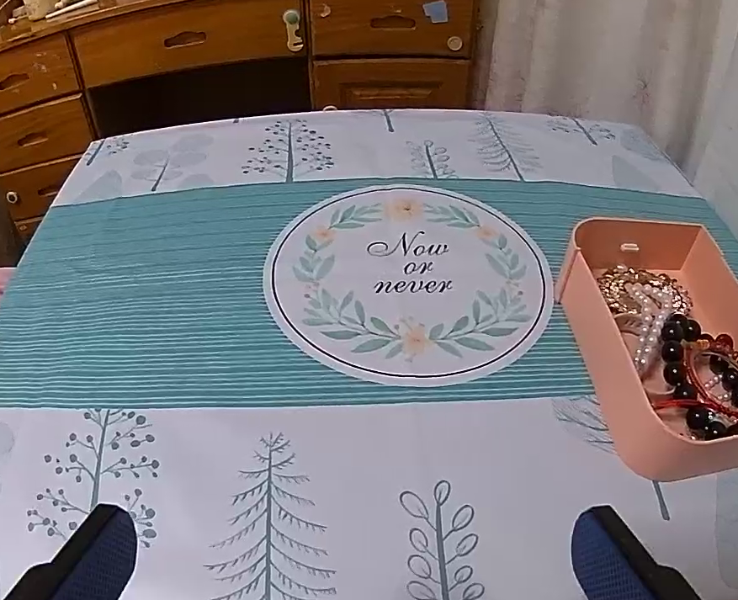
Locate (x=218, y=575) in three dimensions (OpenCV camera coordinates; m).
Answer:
(-0.072, 0.130, 0.215)

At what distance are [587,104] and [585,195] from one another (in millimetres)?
373

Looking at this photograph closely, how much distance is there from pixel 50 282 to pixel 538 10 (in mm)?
722

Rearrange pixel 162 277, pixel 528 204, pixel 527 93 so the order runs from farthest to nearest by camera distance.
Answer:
pixel 527 93 → pixel 528 204 → pixel 162 277

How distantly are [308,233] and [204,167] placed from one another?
0.505 feet

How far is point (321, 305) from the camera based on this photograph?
33.8 centimetres

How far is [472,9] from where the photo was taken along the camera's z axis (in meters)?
0.915

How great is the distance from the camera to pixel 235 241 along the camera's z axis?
385mm

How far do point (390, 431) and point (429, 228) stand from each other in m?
0.179

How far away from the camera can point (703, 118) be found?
19.09 inches

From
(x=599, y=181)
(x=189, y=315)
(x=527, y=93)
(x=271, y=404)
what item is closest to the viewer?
(x=271, y=404)

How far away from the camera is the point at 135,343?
31.5 centimetres

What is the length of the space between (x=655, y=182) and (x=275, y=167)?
14.93 inches

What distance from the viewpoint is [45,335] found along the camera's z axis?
0.321 metres

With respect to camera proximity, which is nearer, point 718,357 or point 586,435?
point 586,435

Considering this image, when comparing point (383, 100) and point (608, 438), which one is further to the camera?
point (383, 100)

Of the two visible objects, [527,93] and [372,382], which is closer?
[372,382]

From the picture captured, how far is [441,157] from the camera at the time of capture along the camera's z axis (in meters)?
0.472

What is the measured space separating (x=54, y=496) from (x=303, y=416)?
154 millimetres

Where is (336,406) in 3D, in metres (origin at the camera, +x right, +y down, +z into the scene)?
(-0.018, 0.059, 0.284)

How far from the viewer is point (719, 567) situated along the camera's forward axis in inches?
8.18

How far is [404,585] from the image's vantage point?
0.214 m

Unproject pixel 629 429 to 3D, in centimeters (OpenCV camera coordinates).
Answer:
(14.2, 6.6, 25.0)
